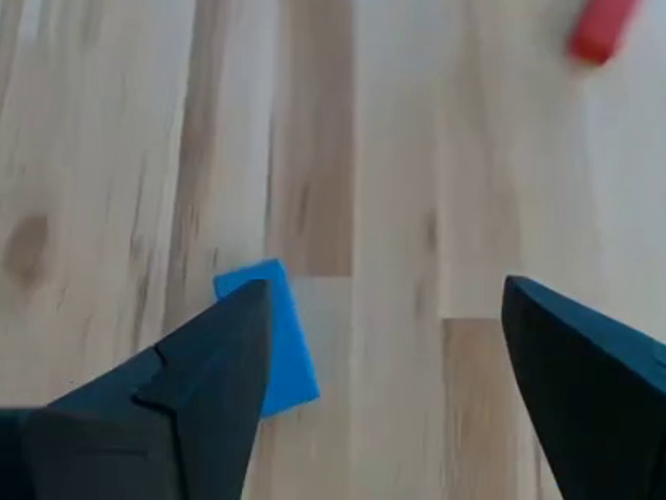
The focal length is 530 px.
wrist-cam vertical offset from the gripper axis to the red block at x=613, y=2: Up by 6.2 cm.
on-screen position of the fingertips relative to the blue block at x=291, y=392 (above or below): Above.
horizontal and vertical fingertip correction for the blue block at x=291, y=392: Left by 3.1 cm, down by 8.9 cm.
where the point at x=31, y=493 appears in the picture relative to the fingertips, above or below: Below.
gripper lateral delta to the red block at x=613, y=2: Right by 14.6 cm.
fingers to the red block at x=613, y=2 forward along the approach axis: 23.2 cm.
